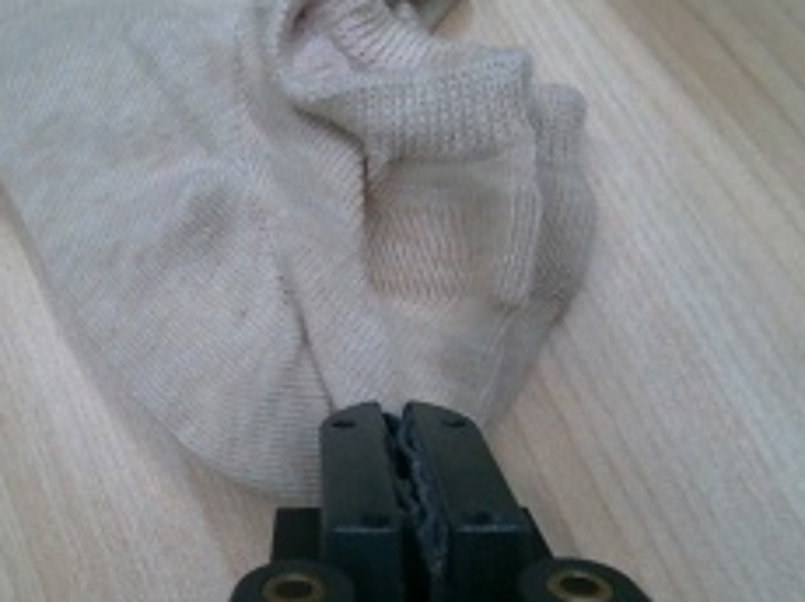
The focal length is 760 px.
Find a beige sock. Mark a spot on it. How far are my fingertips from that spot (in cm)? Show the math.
Where the fingertips would meet: at (387, 457), depth: about 11.2 cm
Beige sock: at (288, 176), depth: about 10.7 cm
Forward = object depth - fingertip depth = 10.7 - 11.2 = -0.5 cm
Right of the fingertips: about -1.4 cm
Down from the fingertips: about -4.0 cm
Distance = sqrt(forward^2 + right^2 + down^2) = sqrt((-0.5)^2 + (-1.4)^2 + (-4.0)^2) = 4.3 cm
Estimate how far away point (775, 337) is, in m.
0.111
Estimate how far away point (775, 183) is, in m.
0.116
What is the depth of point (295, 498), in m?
0.101
